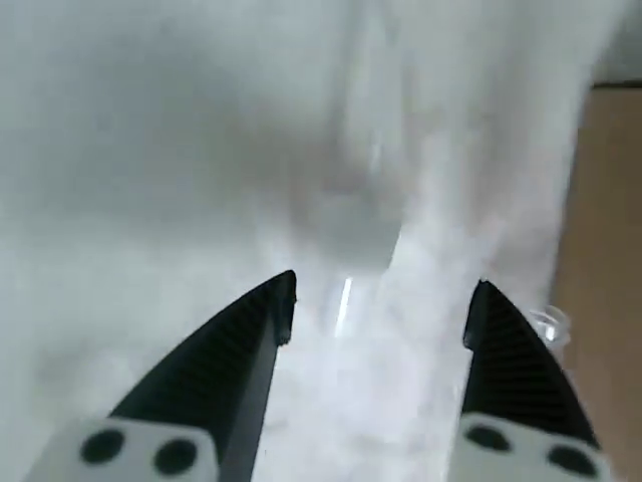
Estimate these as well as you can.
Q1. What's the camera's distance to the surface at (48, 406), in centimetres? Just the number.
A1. 14.2

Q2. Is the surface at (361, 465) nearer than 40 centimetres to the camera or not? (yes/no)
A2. yes

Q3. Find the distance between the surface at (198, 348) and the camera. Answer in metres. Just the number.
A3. 0.100

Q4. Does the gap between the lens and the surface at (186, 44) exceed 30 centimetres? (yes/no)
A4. no

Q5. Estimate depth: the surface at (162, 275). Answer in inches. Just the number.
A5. 5.3

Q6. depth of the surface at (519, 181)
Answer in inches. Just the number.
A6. 5.7

